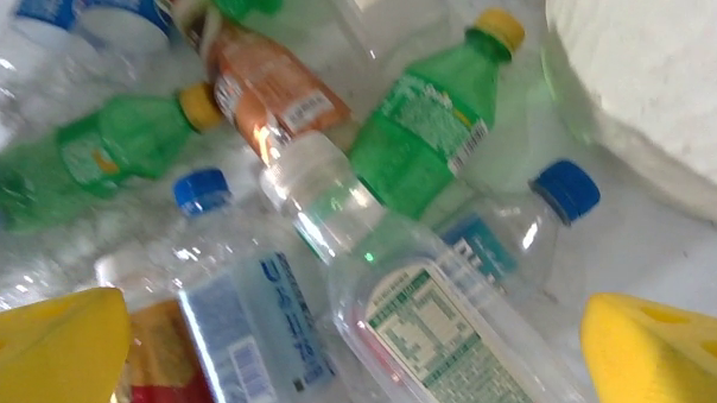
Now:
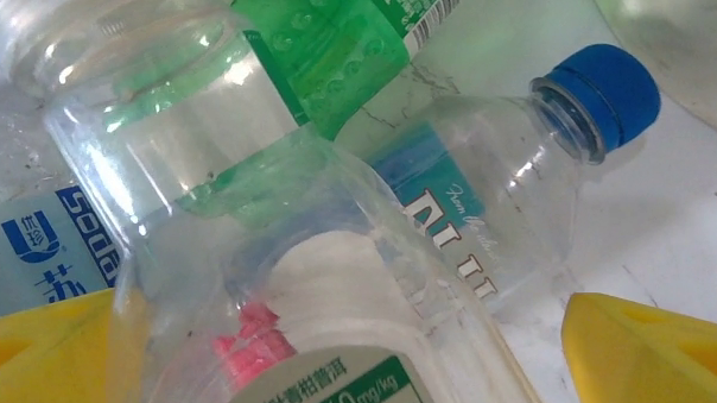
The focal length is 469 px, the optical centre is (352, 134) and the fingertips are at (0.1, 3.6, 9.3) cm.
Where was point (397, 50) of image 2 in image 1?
[445, 171]
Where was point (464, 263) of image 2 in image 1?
[486, 276]
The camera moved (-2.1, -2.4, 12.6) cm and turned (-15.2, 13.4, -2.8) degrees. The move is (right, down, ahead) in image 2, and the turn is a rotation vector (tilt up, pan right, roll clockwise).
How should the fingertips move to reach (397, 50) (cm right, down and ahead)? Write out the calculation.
Match in image 1: (445, 171)
Lens distortion: small
Corrected for the turn = (445, 171) rotated by (15.2, -13.4, 2.8) degrees = (335, 47)
Disparity in x = 335 − 397 = -62 px
Pixels from centre = 335 − 352 = -17 px
Depth = (focal length × move right − pixels from centre × move ahead) / disparity = (469 × (-2.1) − (-17) × 12.6) / (-62) = (-984.9 − (-214.2)) / (-62) = -770.7 / (-62) = 12.4 cm
Right of the camera = (x − centre x) × depth / focal length = (397 − 352) × 12.4 / 469 = 1.2 cm
Down from the camera = (y − centre y) × depth / focal length = (50 − 134) × 12.4 / 469 = -2.2 cm
From the fingertips = (right, down, depth) − fingertips = (1.2, -2.2, 12.4) − (0.1, 3.6, 9.3) = (1.1, -5.8, 3.1) cm
Between the fingers? no
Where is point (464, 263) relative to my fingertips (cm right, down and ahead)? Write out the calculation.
Match in image 1: (486, 276)
Lens distortion: small
Corrected for the turn = (486, 276) rotated by (15.2, -13.4, 2.8) degrees = (366, 148)
Disparity in y = 148 − 263 = -115 px
Pixels from centre = 148 − 134 = 14 px
Depth = (focal length × move down − pixels from centre × move ahead) / disparity = (469 × (-2.4) − 14 × 12.6) / (-115) = (-1125.6 − 176.4) / (-115) = -1302 / (-115) = 11.3 cm
Right of the camera = (x − centre x) × depth / focal length = (464 − 352) × 11.3 / 469 = 2.7 cm
Down from the camera = (y − centre y) × depth / focal length = (263 − 134) × 11.3 / 469 = 3.1 cm
From the fingertips = (right, down, depth) − fingertips = (2.7, 3.1, 11.3) − (0.1, 3.6, 9.3) = (2.6, -0.5, 2.0) cm
Between the fingers? no
